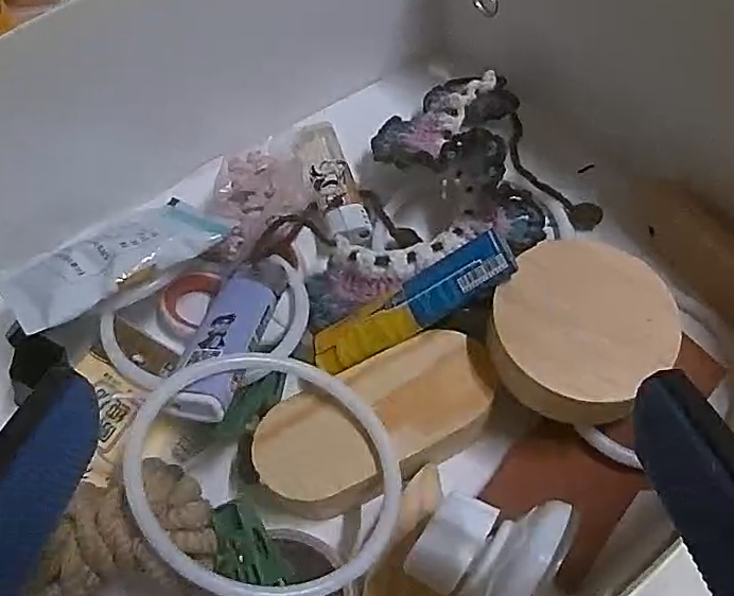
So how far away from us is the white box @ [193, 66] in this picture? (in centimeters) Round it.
28
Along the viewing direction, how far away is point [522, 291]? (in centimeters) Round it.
22
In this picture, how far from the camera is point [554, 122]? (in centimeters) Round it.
30
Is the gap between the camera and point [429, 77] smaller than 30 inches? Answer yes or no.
yes
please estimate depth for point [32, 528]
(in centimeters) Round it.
9
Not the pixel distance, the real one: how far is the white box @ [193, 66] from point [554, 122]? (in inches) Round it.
7
